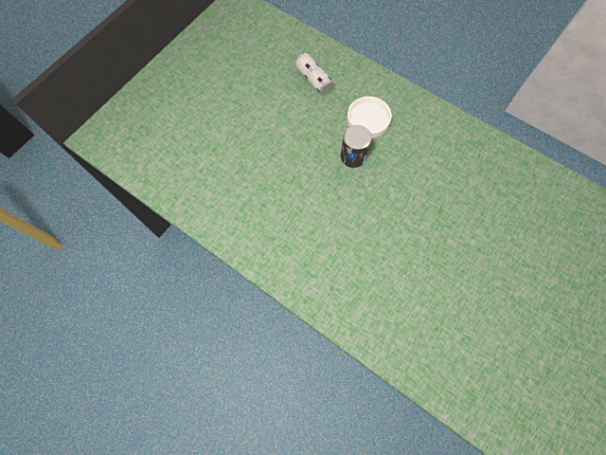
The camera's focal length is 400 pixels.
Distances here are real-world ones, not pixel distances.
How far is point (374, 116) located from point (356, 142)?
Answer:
Approximately 7.9 inches.
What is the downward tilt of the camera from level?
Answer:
Approximately 70°.
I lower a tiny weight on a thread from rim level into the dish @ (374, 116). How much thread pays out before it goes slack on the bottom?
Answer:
Approximately 1.0 inches.
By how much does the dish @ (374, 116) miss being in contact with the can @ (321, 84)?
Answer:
Approximately 3.4 inches.
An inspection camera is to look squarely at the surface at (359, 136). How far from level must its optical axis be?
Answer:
Approximately 90°.
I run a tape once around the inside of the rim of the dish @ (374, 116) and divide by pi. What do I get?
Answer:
Approximately 4.7 inches.
